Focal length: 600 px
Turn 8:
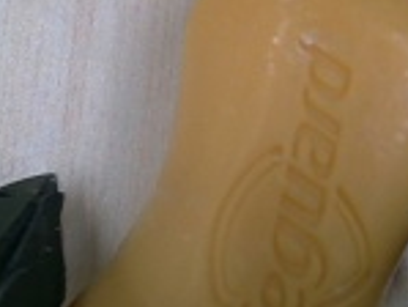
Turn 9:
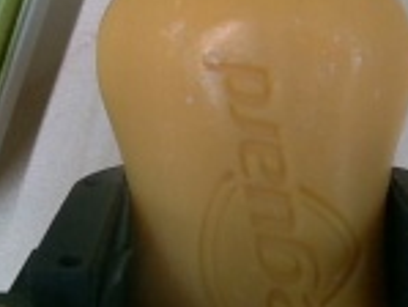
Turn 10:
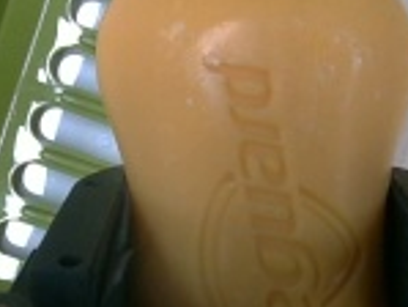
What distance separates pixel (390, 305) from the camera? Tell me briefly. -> Pixel (390, 305) lies at roughly 9.1 cm from the camera.
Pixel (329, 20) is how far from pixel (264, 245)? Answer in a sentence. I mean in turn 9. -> A straight line from pixel (264, 245) to pixel (329, 20) would be 3.2 cm long.
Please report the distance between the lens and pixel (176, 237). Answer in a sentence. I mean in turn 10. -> Judging by eye, pixel (176, 237) is 8.4 cm from the camera.
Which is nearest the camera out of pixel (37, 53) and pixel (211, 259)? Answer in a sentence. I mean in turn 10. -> Between pixel (37, 53) and pixel (211, 259), the one more in the foreground is pixel (211, 259).
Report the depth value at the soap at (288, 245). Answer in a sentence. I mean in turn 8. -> The camera is separated from the soap at (288, 245) by 7.6 cm.
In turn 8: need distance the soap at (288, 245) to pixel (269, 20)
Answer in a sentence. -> In the real scene, the soap at (288, 245) and pixel (269, 20) are separated by 3.6 cm, point to point.
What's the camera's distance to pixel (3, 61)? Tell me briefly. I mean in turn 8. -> Pixel (3, 61) has a depth from the camera of 11.2 cm.
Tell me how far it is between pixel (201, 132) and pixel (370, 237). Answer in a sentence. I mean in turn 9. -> The segment joining pixel (201, 132) and pixel (370, 237) has a length of 3.0 cm.
